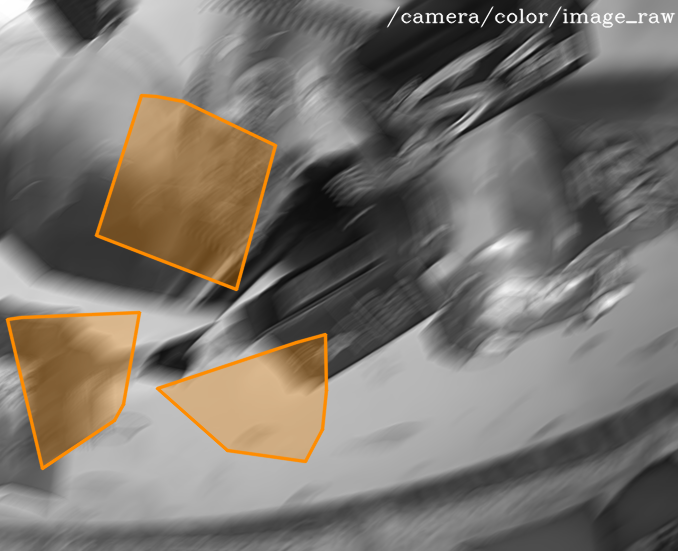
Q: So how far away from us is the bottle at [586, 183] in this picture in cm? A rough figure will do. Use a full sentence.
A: The estimated depth of the bottle at [586, 183] from the camera is 19 cm.
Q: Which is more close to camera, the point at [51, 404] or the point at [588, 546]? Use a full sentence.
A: Out of the point at [51, 404] and the point at [588, 546], closest to the camera is the point at [51, 404].
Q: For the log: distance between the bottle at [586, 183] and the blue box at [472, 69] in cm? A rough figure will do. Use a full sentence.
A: In the real scene, the bottle at [586, 183] and the blue box at [472, 69] are separated by 6 cm, point to point.
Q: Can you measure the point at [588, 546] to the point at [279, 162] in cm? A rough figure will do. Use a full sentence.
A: In the real scene, the point at [588, 546] and the point at [279, 162] are separated by 188 cm, point to point.
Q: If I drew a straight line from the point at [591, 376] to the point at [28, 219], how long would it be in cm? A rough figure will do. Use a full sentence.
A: The actual distance between the point at [591, 376] and the point at [28, 219] is close to 50 cm.
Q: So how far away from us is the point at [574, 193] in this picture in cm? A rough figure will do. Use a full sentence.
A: The z-distance from the camera to the point at [574, 193] is 19 cm.
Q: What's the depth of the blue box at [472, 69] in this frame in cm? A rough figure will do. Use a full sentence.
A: The blue box at [472, 69] lies at roughly 17 cm from the camera.
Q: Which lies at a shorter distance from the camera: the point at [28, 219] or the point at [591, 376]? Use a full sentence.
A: Looking at the point at [28, 219] and the point at [591, 376], what sits nearer the lens is the point at [28, 219].
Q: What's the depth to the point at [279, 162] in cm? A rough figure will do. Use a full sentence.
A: Along the camera's viewing axis, the point at [279, 162] is 19 cm out.
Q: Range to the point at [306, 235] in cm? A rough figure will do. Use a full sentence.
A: In this image, the depth of the point at [306, 235] is roughly 23 cm.
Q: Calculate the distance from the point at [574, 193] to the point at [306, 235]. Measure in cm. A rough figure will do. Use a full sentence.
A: The point at [574, 193] and the point at [306, 235] are 11 cm apart.
